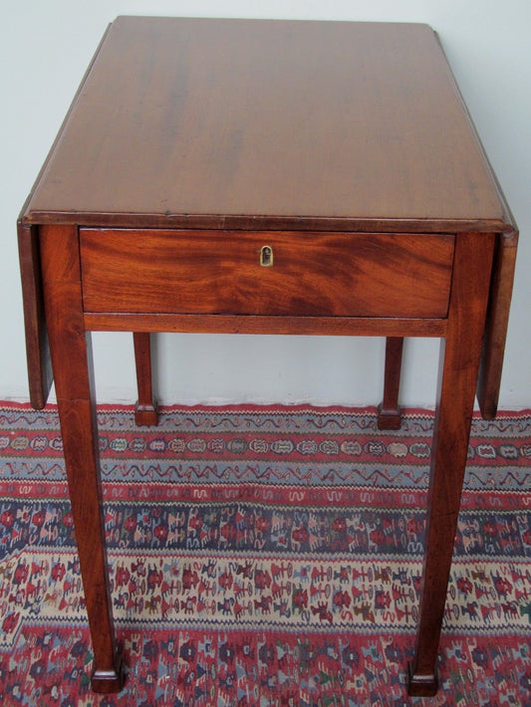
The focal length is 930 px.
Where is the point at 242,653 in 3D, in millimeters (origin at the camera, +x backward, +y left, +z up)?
(-1630, 40, -527)

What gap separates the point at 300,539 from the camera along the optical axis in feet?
6.12

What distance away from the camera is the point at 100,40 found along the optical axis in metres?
1.80

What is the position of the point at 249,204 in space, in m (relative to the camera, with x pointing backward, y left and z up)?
(-1.17, 0.02, 0.19)

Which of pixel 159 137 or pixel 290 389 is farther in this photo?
pixel 290 389

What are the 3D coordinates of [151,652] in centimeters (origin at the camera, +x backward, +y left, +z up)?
(-163, 20, -53)

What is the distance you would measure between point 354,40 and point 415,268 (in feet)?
2.23

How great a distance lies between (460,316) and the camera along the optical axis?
1210mm

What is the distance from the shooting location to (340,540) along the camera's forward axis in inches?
73.3

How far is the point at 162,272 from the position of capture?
1.20 metres

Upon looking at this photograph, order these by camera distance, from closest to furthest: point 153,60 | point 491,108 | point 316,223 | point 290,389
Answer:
point 316,223
point 153,60
point 491,108
point 290,389

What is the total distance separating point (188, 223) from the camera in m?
1.15

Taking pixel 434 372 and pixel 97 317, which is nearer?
pixel 97 317

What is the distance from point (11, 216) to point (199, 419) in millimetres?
626

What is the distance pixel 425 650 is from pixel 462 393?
51 cm

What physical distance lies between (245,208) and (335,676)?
0.87 metres

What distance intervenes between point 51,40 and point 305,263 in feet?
3.11

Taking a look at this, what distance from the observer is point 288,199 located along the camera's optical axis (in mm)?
1179

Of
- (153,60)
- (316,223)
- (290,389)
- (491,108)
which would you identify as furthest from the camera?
(290,389)

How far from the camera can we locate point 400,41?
66.6 inches

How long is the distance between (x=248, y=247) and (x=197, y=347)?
1.01 m

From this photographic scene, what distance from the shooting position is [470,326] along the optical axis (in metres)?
1.22

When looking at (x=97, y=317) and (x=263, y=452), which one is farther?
(x=263, y=452)
